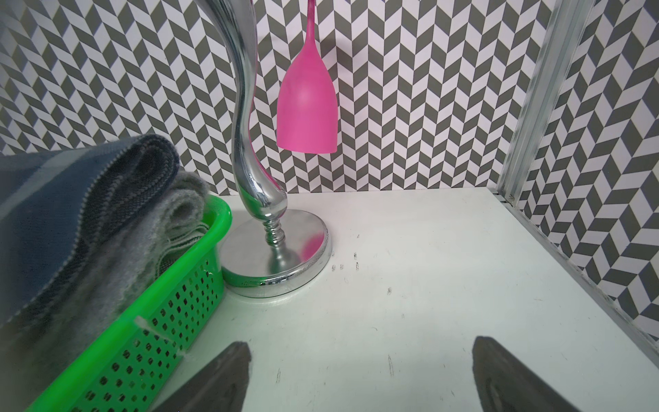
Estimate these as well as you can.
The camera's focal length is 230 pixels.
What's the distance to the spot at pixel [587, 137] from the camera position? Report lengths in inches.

12.7

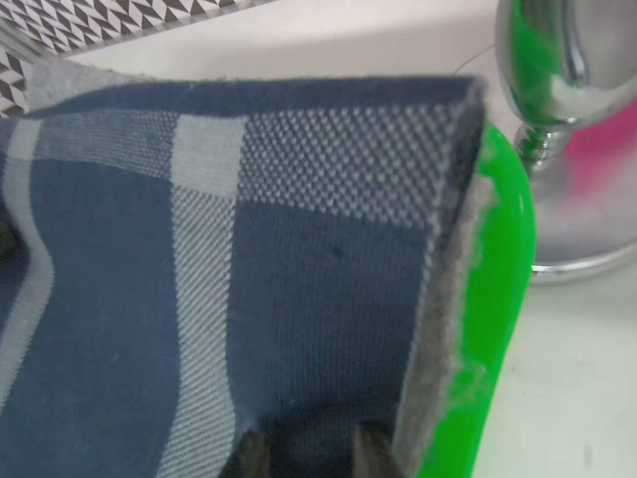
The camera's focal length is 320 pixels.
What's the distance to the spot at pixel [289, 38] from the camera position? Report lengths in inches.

12.3

